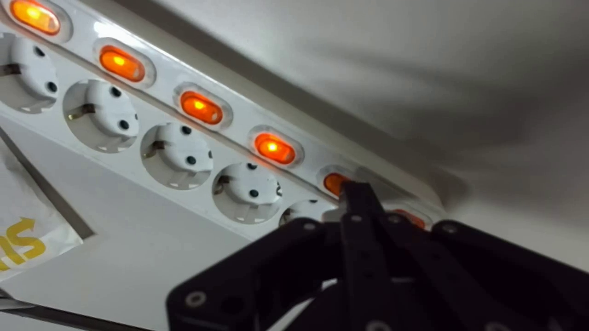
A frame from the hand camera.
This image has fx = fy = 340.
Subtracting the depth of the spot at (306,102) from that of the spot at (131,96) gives -2.7 cm.
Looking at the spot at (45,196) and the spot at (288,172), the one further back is the spot at (45,196).
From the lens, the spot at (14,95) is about 18.2 cm away.
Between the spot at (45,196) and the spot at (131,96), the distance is 13.2 cm.
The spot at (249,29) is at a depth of 18.2 cm.
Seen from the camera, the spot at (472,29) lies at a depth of 17.5 cm.
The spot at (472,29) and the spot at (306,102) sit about 9.4 cm from each other.
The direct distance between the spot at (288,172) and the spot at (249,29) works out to 8.1 cm.
